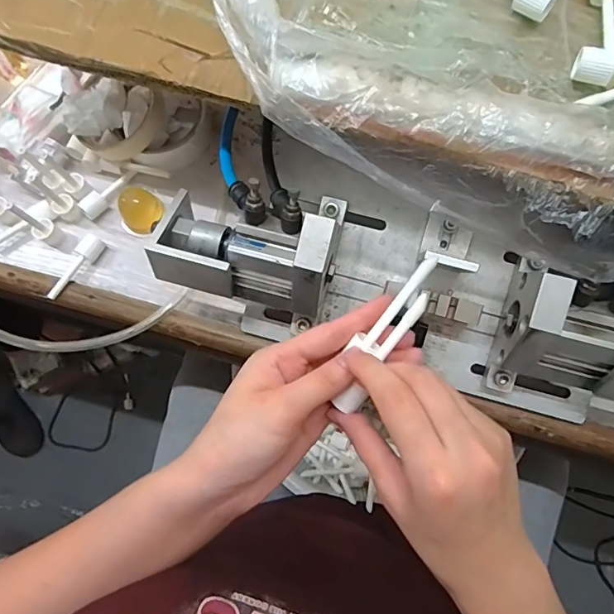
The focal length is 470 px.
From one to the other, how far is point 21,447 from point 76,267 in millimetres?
901

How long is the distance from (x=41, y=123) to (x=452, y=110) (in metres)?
0.37

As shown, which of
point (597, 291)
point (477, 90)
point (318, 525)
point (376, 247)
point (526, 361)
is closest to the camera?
point (477, 90)

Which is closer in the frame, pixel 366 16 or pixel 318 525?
pixel 366 16

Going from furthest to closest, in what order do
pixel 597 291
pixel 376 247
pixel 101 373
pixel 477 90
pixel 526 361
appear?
pixel 101 373
pixel 376 247
pixel 526 361
pixel 597 291
pixel 477 90

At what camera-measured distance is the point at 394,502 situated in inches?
9.53

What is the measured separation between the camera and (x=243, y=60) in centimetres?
26.1

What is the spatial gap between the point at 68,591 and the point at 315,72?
31.6cm

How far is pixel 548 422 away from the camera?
1.200 feet

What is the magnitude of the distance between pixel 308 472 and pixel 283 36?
17.37 inches

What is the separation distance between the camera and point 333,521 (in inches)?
17.04

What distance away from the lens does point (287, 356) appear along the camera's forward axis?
269 mm

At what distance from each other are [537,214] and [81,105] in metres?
0.38

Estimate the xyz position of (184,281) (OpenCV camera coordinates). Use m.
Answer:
(-0.090, -0.019, 0.351)

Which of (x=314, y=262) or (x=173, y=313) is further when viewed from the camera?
(x=173, y=313)

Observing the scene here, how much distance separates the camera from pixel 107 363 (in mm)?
1113

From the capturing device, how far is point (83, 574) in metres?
0.26

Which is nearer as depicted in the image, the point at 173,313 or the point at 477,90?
the point at 477,90

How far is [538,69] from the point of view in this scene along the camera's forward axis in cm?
28.3

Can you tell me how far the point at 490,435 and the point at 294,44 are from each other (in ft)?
0.77

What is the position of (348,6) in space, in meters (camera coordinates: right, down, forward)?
(0.027, -0.194, 0.303)

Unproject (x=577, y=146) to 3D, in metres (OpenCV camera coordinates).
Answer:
(0.147, -0.087, 0.251)

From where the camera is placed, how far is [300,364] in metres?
0.27
